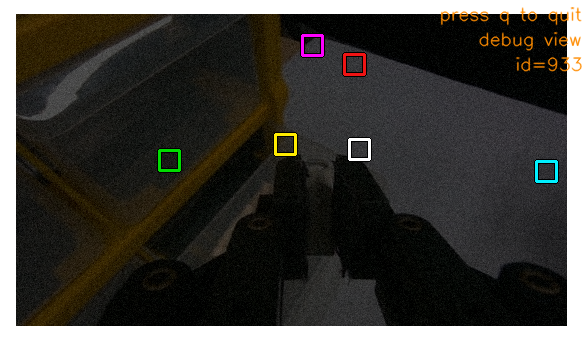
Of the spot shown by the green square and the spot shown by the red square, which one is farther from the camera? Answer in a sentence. The spot shown by the red square is the more distant one.
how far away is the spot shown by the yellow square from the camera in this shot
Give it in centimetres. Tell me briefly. 20.3cm or so.
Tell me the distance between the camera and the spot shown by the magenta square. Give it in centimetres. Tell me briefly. 46.9cm from the camera.
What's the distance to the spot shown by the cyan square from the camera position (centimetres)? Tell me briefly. Maybe 30.3cm.
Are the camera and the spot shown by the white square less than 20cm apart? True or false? false
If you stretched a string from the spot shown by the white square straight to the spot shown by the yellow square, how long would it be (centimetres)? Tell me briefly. Looks like 15.1cm.
